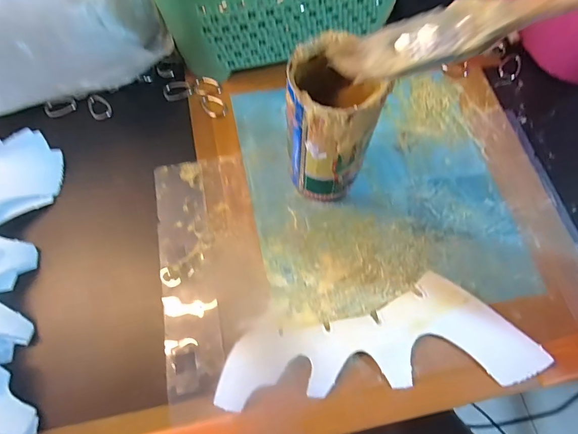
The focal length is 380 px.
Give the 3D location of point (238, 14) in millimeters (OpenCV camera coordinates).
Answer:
(-42, -169, 322)

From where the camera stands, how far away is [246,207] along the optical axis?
342 mm

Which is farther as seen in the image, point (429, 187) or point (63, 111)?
point (63, 111)

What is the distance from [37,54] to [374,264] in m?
0.320

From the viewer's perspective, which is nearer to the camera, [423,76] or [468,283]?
[468,283]

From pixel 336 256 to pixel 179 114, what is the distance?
0.212 metres

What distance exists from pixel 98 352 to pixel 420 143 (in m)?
0.331

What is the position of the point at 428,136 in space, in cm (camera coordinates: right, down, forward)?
(13.5, -7.8, 37.0)

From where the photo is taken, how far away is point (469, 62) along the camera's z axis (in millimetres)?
411

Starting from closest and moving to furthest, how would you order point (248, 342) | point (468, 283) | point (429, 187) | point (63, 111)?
point (248, 342), point (468, 283), point (429, 187), point (63, 111)

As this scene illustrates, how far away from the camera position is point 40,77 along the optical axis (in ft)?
1.061

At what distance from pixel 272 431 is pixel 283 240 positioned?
14.5 cm

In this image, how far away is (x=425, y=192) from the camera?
0.346 meters

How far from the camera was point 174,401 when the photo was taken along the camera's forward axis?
0.278m

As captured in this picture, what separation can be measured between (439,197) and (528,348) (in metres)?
0.136

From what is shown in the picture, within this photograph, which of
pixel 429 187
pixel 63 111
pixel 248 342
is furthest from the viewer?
pixel 63 111

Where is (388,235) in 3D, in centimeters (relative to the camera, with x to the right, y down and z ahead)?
(8.5, 1.6, 32.8)

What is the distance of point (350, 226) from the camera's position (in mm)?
332

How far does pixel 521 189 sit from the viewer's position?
349 millimetres

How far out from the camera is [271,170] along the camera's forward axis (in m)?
0.355

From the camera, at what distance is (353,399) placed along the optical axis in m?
0.283

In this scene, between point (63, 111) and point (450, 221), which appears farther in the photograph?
point (63, 111)

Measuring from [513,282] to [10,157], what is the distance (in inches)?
17.27
